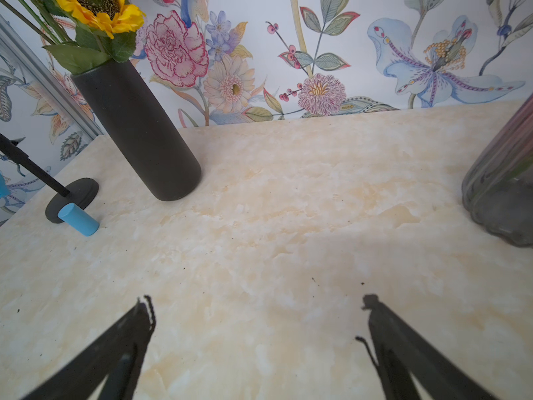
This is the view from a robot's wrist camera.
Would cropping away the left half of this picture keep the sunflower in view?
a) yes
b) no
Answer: b)
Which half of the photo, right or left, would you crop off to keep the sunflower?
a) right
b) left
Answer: a)
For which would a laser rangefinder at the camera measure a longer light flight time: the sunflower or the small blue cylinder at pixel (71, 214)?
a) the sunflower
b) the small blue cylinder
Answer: b)
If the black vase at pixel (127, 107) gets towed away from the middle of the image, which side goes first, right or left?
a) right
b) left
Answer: b)
